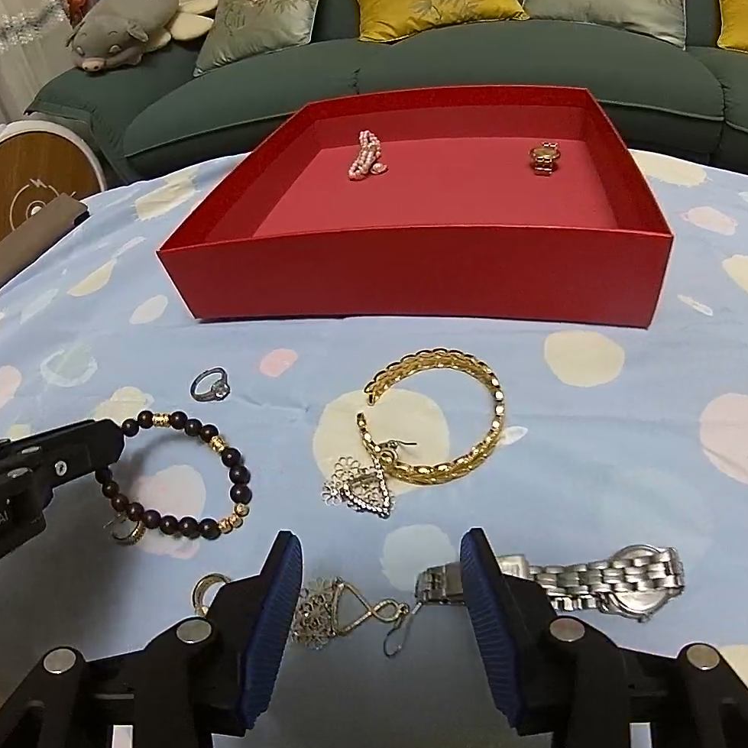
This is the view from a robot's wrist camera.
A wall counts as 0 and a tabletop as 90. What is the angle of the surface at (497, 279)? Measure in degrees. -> 1 degree
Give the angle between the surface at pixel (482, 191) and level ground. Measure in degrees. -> 0 degrees
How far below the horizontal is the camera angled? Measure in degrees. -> 47 degrees
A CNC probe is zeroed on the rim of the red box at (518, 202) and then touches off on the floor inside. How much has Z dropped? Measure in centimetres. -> 4.8 cm
